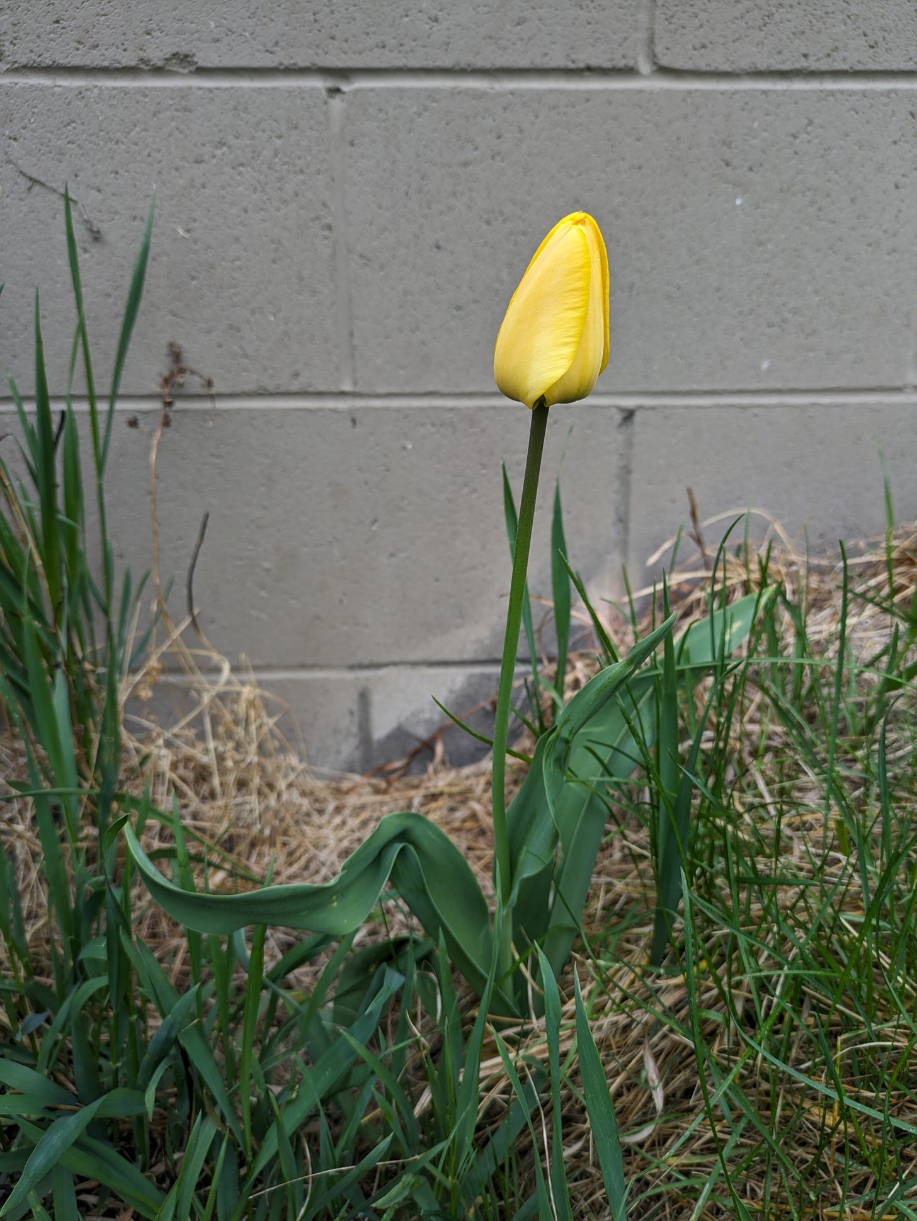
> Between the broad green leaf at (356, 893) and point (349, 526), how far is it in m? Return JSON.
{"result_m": 0.335}
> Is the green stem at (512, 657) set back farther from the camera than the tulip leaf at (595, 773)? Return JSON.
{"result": false}
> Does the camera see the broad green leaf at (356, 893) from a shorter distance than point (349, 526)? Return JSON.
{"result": true}
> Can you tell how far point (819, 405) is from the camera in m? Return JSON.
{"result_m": 0.704}
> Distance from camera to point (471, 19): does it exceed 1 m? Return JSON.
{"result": false}
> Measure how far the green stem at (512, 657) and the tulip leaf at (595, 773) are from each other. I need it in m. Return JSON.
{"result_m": 0.100}
